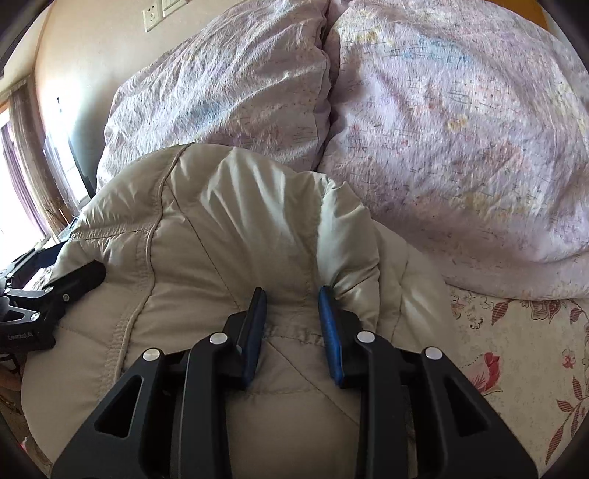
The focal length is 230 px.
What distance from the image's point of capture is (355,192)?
203mm

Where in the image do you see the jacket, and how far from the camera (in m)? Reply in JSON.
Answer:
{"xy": [221, 206], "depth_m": 0.122}

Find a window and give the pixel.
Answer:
(10,212)

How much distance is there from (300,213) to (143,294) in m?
0.10

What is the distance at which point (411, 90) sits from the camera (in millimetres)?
147

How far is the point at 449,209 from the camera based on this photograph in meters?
0.16

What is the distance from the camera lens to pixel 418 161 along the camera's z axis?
16.2 centimetres

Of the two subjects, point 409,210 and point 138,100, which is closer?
point 409,210

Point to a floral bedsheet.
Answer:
[516,350]

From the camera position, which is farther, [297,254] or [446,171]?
[446,171]

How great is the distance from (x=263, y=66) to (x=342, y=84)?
0.09 m

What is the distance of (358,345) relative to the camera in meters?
0.07

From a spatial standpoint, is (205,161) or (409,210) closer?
(205,161)

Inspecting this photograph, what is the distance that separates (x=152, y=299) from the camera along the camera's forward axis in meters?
0.10

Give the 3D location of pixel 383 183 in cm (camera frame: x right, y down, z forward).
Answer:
(8.1, -5.1, 18.9)

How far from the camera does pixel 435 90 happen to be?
0.13 m

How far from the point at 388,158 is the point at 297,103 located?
0.11m

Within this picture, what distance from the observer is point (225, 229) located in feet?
0.40

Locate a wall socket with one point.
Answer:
(152, 18)

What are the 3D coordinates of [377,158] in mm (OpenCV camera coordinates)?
(78, -75, 190)

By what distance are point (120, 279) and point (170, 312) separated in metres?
0.05
